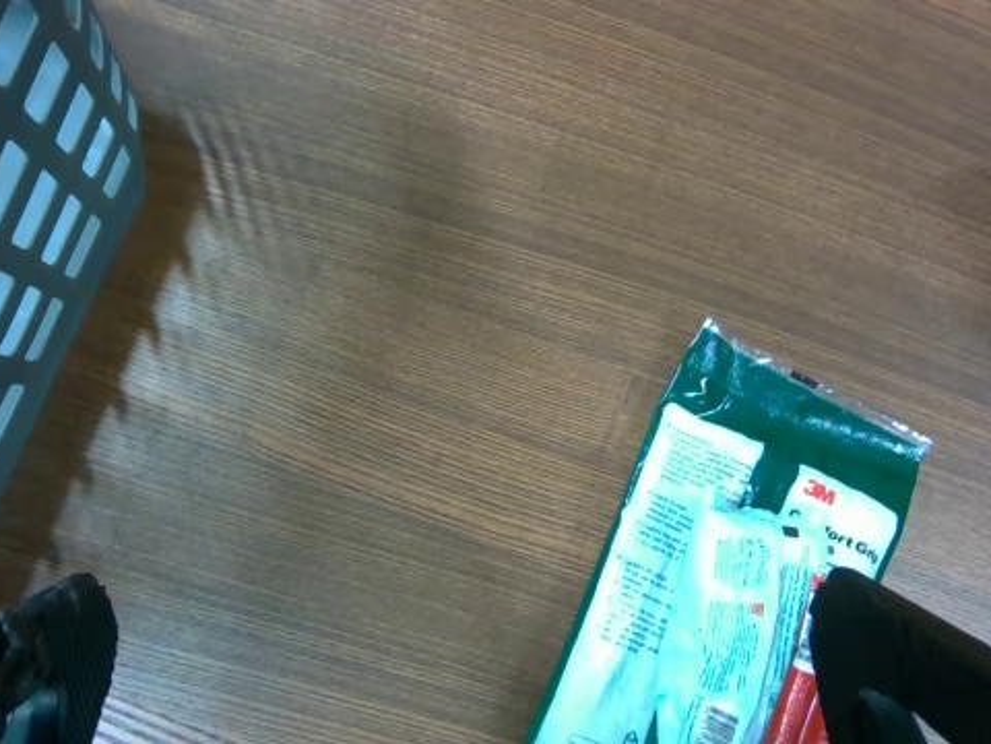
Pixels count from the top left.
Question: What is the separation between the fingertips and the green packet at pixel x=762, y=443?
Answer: 27.1 centimetres

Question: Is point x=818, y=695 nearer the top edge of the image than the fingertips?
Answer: no

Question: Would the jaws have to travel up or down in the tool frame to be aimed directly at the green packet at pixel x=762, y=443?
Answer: down

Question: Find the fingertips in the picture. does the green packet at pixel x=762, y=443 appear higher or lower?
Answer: higher

